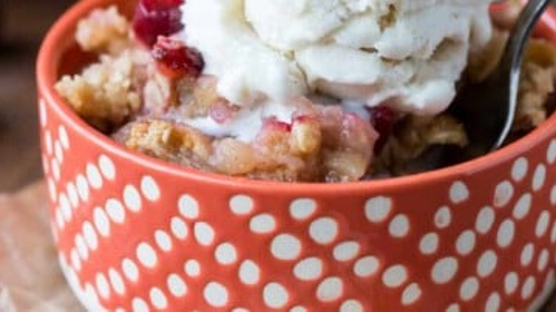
1. Estimate how far from the lens the golden brown crumble at (278, 145) is.
[1] 15.4 inches
[2] 22.8 inches
[3] 7.1 inches
[4] 10.5 inches
1
